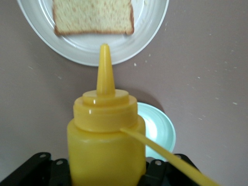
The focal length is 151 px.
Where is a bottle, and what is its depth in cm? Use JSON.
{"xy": [104, 143], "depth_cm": 8.0}
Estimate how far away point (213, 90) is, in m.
0.304
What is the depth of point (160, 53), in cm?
26.3
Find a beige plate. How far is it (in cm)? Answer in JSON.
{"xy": [141, 33], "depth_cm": 23.5}
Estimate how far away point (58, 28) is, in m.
0.213
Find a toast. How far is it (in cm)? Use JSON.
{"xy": [93, 15], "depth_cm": 21.1}
